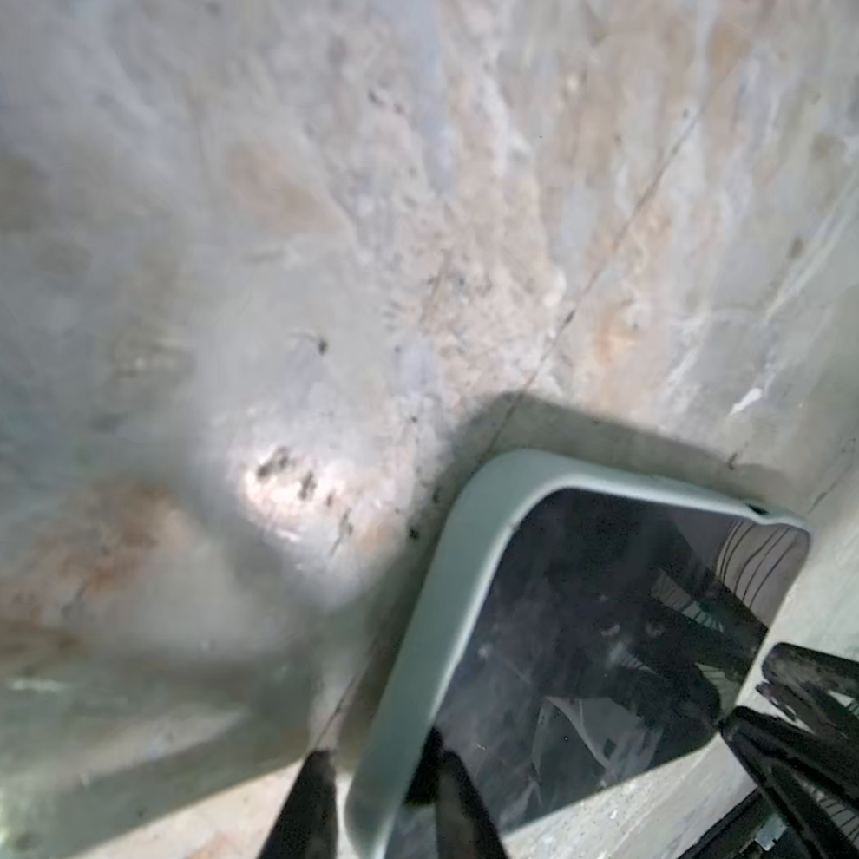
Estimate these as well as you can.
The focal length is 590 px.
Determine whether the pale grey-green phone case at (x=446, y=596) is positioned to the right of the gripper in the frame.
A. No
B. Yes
B.
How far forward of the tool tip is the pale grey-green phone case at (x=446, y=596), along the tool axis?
7 mm
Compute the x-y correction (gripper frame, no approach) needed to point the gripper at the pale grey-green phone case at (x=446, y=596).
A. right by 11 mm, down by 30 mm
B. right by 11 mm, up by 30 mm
B.
